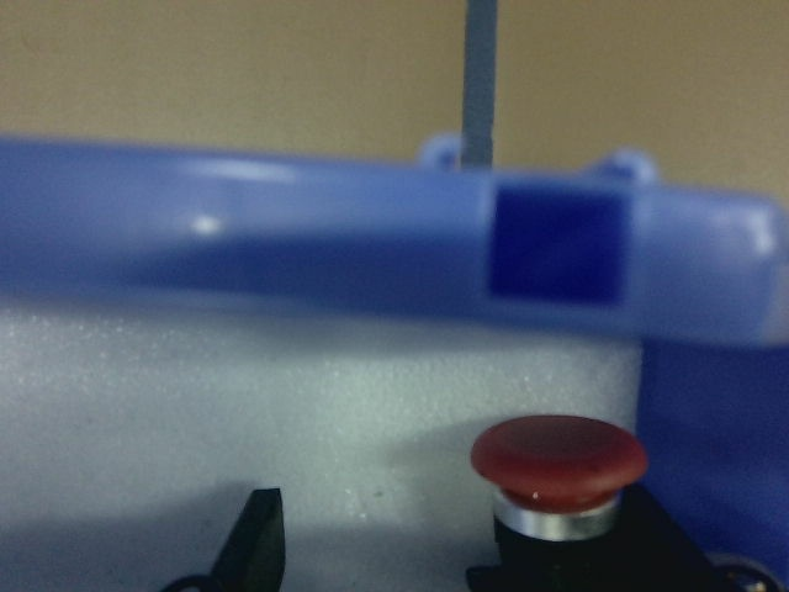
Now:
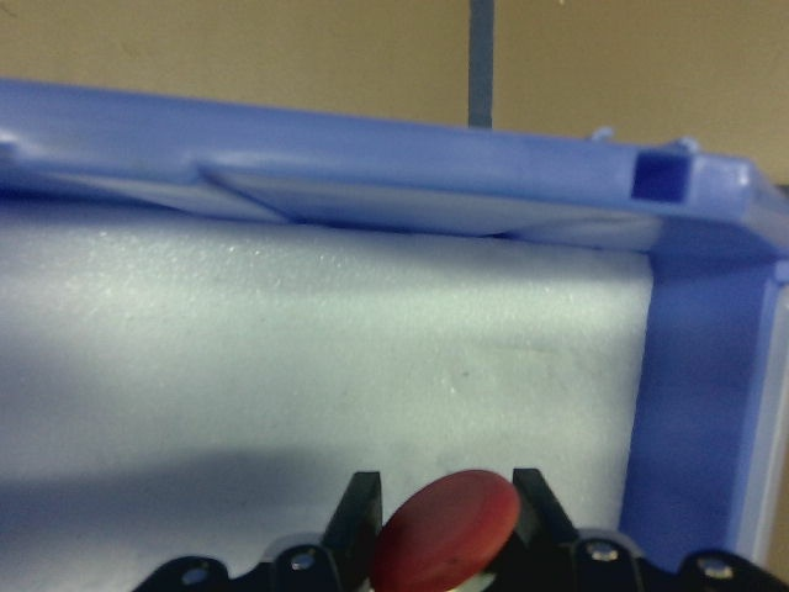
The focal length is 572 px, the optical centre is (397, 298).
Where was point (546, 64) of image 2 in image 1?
[560, 69]
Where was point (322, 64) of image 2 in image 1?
[229, 59]
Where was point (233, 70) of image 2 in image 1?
[98, 64]
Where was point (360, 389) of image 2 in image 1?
hidden
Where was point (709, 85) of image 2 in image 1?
out of view
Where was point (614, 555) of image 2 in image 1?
on the gripper
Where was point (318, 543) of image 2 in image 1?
on the gripper
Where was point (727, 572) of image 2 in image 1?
on the gripper
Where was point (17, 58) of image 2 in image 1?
out of view
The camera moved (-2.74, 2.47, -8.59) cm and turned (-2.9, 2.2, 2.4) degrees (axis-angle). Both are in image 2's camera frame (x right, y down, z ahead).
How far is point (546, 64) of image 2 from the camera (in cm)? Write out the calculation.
Match in image 1: (560, 69)
Lens distortion: small
With the camera's turn undone = (560, 69) rotated by (2.9, -2.2, -2.4) degrees = (529, 31)
Parallax in y = 31 - 64 = -33 px
Pixels from centre = 31 - 298 = -267 px
Depth = (focal length × move down - pixels from centre × move ahead) / parallax = (572 × 2.47 - (-267) × (-8.59)) / (-33) = (1412.84 - 2293.53) / (-33) = -880.69 / (-33) = 26.7 cm
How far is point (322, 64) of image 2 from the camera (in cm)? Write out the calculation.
Match in image 1: (229, 59)
Lens distortion: small
With the camera's turn undone = (229, 59) rotated by (2.9, -2.2, -2.4) degrees = (190, 29)
Parallax in x = 190 - 322 = -132 px
Pixels from centre = 190 - 397 = -207 px
Depth = (focal length × move right - pixels from centre × move ahead) / parallax = (572 × (-2.74) - (-207) × (-8.59)) / (-132) = (-1567.28 - 1778.13) / (-132) = -3345.41 / (-132) = 25.3 cm
